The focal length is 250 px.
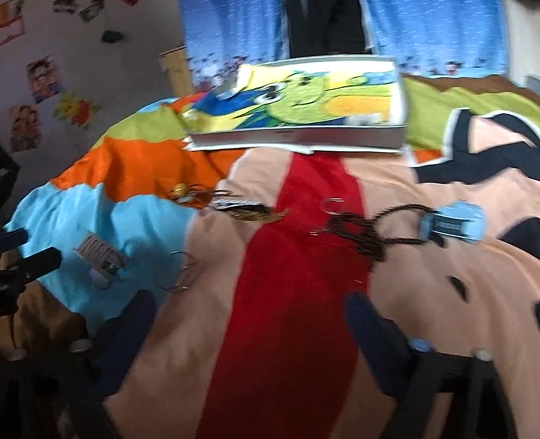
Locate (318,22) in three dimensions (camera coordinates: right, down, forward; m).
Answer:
(0.239, -0.882, 0.872)

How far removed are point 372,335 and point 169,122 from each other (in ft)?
2.078

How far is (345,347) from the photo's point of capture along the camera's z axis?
146 mm

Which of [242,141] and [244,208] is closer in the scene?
[244,208]

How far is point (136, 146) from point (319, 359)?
55.2 centimetres

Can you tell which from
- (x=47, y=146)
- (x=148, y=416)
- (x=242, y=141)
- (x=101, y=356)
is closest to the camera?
(x=101, y=356)

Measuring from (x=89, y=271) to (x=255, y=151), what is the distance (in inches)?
11.43

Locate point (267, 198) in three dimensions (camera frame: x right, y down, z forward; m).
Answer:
(-0.003, -0.027, 0.325)

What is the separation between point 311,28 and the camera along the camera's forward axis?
0.906 metres

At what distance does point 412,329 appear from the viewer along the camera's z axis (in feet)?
0.472

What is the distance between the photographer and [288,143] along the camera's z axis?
355 millimetres

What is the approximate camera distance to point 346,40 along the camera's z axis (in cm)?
94.7

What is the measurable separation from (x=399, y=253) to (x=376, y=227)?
0.057m

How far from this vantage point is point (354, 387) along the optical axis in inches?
4.91

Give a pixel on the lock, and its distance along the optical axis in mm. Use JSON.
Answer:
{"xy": [453, 223], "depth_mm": 215}

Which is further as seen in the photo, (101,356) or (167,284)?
(167,284)

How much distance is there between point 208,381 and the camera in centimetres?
15.1

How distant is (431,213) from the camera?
8.97 inches

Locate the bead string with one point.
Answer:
[362, 233]

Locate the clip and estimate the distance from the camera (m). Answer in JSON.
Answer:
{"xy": [100, 256], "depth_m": 0.213}
